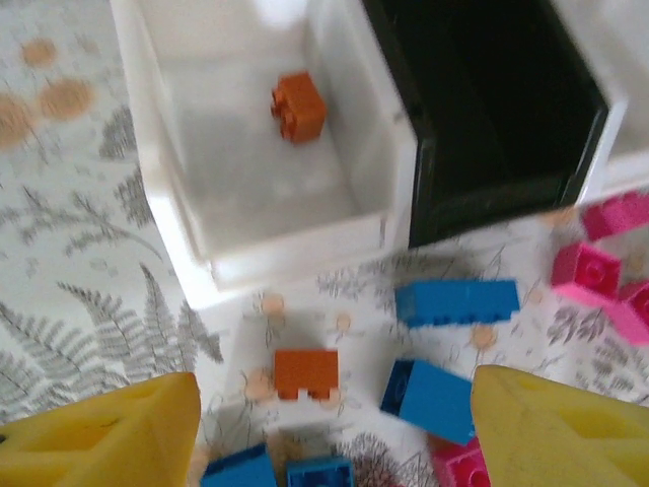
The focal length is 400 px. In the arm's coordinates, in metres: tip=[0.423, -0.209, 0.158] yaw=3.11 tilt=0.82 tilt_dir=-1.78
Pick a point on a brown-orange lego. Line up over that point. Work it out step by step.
Brown-orange lego: at (300, 369)
Spot straight below the gripper: (293, 388)
Gap right in the image ≈ 0.003 m
Gap up in the image ≈ 0.009 m
Image right, in the arm's axes = (cos(yaw), sin(yaw)) = (cos(3.11), sin(3.11)) = (-1.000, 0.032)
Image up, in the arm's axes = (-sin(yaw), cos(yaw)) = (-0.032, -1.000)
Move = gap right * image right + gap up * image up = 0.003 * (-1.000, 0.032) + 0.009 * (-0.032, -1.000) = (-0.003, -0.009) m
Goal = tip + move = (0.423, -0.209) + (-0.003, -0.009) = (0.420, -0.218) m
Length of the move = sqrt((-0.003)^2 + (-0.009)^2) = 0.009 m
Already lined up (within 0.02 m)? 0.009 < 0.02, so yes
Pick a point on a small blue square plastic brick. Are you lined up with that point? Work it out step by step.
Small blue square plastic brick: at (248, 467)
Spot straight below the gripper: (293, 388)
Gap right in the image ≈ -0.020 m
Gap up in the image ≈ -0.034 m
Image right, in the arm's axes = (cos(yaw), sin(yaw)) = (cos(3.11), sin(3.11)) = (-1.000, 0.032)
Image up, in the arm's axes = (-sin(yaw), cos(yaw)) = (-0.032, -1.000)
Move = gap right * image right + gap up * image up = -0.020 * (-1.000, 0.032) + (-0.034) * (-0.032, -1.000) = (0.021, 0.033) m
Goal = tip + move = (0.423, -0.209) + (0.021, 0.033) = (0.444, -0.176) m
Length of the move = sqrt(0.021^2 + 0.033^2) = 0.039 m
Lined up (within 0.02 m)? 0.039 >= 0.02, so no
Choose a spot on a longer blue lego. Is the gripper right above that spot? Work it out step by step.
Longer blue lego: at (436, 303)
Spot straight below the gripper: (293, 388)
Gap right in the image ≈ 0.077 m
Gap up in the image ≈ 0.043 m
Image right, in the arm's axes = (cos(yaw), sin(yaw)) = (cos(3.11), sin(3.11)) = (-1.000, 0.032)
Image up, in the arm's axes = (-sin(yaw), cos(yaw)) = (-0.032, -1.000)
Move = gap right * image right + gap up * image up = 0.077 * (-1.000, 0.032) + 0.043 * (-0.032, -1.000) = (-0.078, -0.041) m
Goal = tip + move = (0.423, -0.209) + (-0.078, -0.041) = (0.345, -0.250) m
Length of the move = sqrt((-0.078)^2 + (-0.041)^2) = 0.088 m
Lined up (within 0.02 m)? 0.088 >= 0.02, so no
